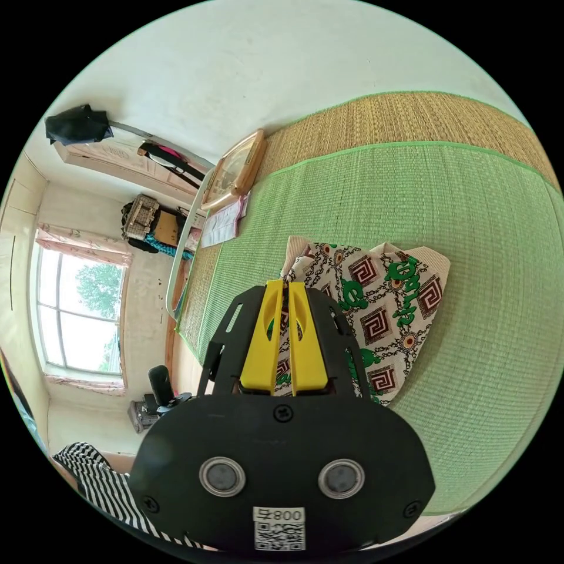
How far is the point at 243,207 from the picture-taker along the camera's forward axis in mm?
501

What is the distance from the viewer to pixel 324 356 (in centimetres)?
6.9

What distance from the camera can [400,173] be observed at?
20.6 centimetres

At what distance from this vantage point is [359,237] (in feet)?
0.828

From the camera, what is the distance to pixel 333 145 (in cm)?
30.5

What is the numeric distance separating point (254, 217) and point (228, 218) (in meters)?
0.141

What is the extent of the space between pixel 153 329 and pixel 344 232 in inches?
118.94

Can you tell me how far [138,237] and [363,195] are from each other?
2.150 metres

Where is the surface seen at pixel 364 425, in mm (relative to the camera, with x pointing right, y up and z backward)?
(27, -46, -39)

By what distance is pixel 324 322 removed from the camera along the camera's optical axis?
85 mm

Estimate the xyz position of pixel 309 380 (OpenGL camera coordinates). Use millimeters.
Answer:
(11, -39, -60)

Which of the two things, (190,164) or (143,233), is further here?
(143,233)

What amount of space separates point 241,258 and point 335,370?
439mm

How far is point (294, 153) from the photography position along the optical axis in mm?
391

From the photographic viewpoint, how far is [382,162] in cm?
22.8

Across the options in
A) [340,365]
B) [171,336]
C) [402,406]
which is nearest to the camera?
[340,365]

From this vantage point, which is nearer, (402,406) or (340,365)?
(340,365)

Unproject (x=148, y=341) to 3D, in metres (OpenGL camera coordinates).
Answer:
(-2.246, -0.912, -2.083)

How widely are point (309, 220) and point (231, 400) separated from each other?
1.101 feet

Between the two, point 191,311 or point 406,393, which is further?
point 191,311

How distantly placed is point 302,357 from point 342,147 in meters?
0.436

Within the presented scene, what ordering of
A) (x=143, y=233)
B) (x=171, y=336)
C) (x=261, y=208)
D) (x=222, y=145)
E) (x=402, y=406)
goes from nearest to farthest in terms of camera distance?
(x=402, y=406), (x=261, y=208), (x=222, y=145), (x=143, y=233), (x=171, y=336)

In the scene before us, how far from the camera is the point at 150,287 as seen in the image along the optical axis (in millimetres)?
2015
